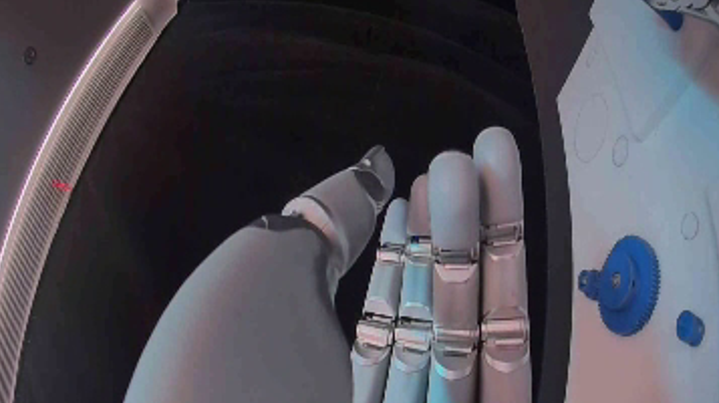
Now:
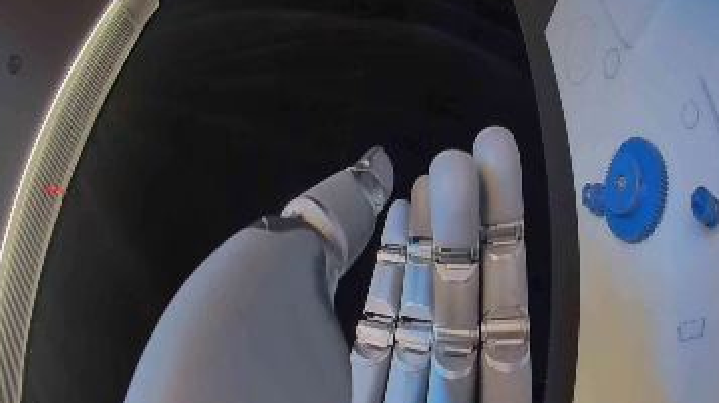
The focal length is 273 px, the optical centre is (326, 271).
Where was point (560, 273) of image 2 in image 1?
[552, 341]
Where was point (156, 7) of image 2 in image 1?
[174, 14]
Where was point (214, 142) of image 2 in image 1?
[223, 161]
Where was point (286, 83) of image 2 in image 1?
[298, 111]
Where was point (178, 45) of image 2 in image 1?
[193, 56]
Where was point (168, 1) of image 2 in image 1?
[186, 9]
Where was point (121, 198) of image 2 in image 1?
[128, 204]
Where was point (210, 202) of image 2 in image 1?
[216, 222]
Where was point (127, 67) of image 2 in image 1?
[142, 71]
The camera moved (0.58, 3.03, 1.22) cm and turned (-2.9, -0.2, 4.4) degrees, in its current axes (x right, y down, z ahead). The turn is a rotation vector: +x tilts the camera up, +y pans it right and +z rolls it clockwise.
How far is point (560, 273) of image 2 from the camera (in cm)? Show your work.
Match in image 1: (552, 341)
Lens distortion: too large to triangulate
Depth by eye ≈ 23.5 cm
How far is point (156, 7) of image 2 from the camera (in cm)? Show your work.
Match in image 1: (174, 14)
Lens distortion: too large to triangulate
Depth by eye ≈ 118.4 cm
